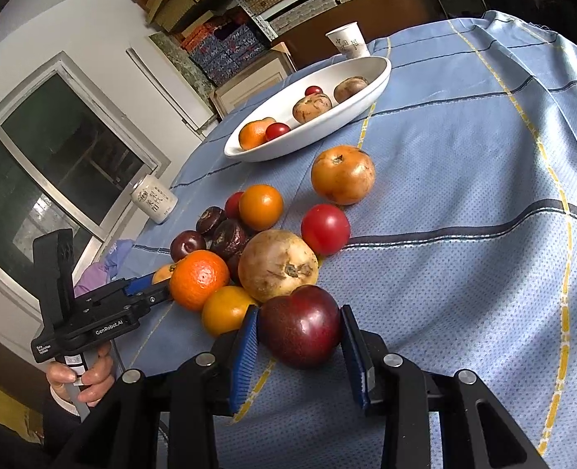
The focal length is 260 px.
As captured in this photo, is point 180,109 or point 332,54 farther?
point 180,109

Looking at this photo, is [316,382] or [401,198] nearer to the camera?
[316,382]

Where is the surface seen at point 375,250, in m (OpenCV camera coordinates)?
(0.052, 0.009, 0.146)

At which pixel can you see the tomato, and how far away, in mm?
(324, 228), 147 mm

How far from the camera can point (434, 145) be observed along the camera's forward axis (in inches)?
6.58

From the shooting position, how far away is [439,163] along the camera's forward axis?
154 mm

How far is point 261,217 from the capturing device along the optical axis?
0.206m

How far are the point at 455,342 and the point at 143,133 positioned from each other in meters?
1.655

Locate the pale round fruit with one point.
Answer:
[278, 265]

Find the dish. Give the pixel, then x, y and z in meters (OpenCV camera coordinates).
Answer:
(340, 109), at (0.047, -0.117, 0.213)

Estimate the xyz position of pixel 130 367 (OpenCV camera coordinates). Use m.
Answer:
(-0.172, 0.139, 0.207)

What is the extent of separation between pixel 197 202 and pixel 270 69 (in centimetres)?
123.7

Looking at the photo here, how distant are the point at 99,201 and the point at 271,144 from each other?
55.41 inches

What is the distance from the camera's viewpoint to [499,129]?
0.439 ft

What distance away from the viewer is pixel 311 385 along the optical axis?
109 mm

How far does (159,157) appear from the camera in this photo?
1.384 m

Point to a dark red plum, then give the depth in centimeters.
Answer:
(301, 324), 10.1 centimeters

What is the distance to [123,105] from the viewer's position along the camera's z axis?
1.145m

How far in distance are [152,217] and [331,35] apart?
1.681 ft

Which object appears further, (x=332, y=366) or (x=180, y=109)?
(x=180, y=109)

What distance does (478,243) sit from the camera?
106 mm
